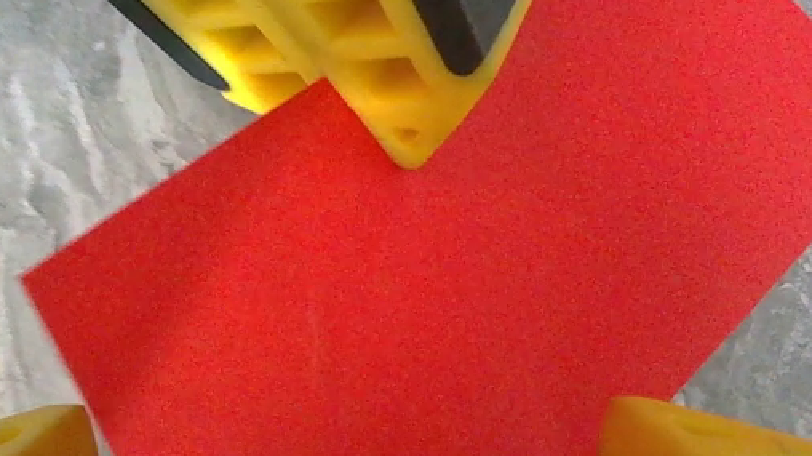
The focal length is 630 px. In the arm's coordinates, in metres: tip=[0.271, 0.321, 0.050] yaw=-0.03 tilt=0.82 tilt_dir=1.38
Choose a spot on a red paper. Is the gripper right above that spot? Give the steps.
Red paper: pixel (349, 364)
Spot straight below the gripper: (334, 433)
Gap right in the image ≈ 0.003 m
Gap up in the image ≈ 0.011 m
Image right, in the arm's axes = (cos(yaw), sin(yaw)) = (cos(-0.03), sin(-0.03)) = (1.000, -0.030)
Image up, in the arm's axes = (-sin(yaw), cos(yaw)) = (0.030, 1.000)
Move = gap right * image right + gap up * image up = 0.003 * (1.000, -0.030) + 0.011 * (0.030, 1.000) = (0.003, 0.011) m
New position = tip + move = (0.271, 0.321) + (0.003, 0.011) = (0.274, 0.332) m
Length of the move = sqrt(0.003^2 + 0.011^2) = 0.011 m
Lined up (within 0.02 m)? 0.011 < 0.02, so yes
